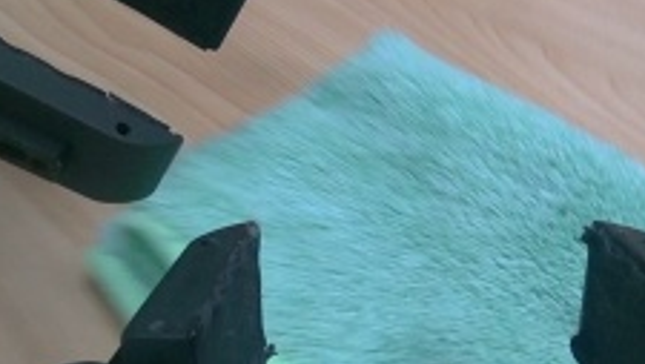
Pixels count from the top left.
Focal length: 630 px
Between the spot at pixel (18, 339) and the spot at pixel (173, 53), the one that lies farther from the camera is the spot at pixel (173, 53).
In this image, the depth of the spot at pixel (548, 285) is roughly 156 millimeters.
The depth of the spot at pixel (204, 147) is 216 millimeters.
